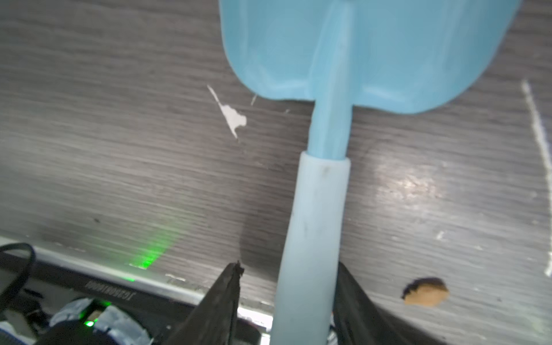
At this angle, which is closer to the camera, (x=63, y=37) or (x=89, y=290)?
(x=63, y=37)

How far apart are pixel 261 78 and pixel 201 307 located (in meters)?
0.07

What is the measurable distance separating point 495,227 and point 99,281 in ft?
0.68

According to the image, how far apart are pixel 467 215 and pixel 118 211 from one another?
0.519 feet

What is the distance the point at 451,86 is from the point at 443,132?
14 mm

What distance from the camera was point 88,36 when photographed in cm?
7.1

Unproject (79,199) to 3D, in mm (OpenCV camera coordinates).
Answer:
(-107, 17, 102)

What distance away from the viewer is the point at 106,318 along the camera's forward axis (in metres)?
0.11

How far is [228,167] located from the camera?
0.08 metres

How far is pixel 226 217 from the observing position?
0.09 m

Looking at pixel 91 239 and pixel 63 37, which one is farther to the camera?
pixel 91 239

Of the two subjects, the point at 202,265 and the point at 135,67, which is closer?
the point at 135,67

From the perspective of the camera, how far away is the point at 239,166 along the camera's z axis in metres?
0.08

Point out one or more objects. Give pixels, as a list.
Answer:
- trowel handle (314, 236)
- light-blue hand trowel (316, 209)

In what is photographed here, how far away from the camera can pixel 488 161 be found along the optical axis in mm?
66

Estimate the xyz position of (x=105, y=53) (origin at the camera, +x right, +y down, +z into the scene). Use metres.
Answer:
(-0.066, -0.040, 0.072)

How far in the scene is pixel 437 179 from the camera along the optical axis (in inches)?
2.76

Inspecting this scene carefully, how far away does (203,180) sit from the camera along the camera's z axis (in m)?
0.09
